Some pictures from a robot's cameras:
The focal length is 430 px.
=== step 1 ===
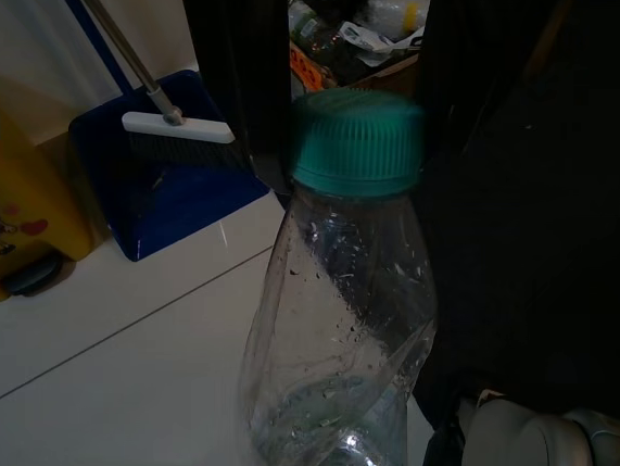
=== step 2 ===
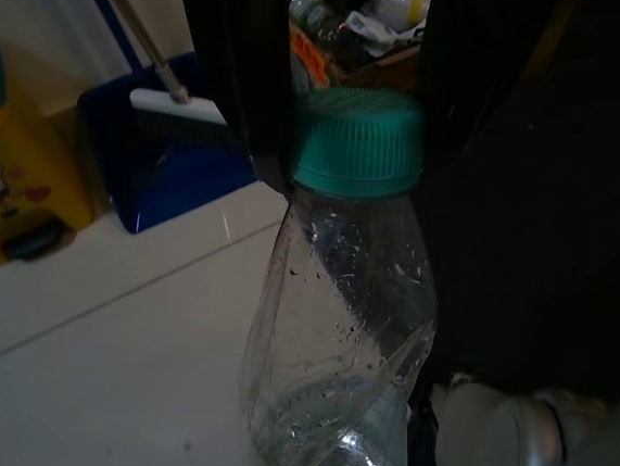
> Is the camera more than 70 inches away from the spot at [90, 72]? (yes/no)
No
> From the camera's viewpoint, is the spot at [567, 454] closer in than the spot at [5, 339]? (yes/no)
Yes
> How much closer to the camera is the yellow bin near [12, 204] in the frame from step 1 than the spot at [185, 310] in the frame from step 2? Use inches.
4 inches
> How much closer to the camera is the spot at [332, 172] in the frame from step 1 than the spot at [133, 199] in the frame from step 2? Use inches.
27 inches
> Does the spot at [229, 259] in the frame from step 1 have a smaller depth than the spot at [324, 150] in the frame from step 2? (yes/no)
No
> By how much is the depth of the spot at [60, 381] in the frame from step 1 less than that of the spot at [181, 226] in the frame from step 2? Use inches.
5 inches
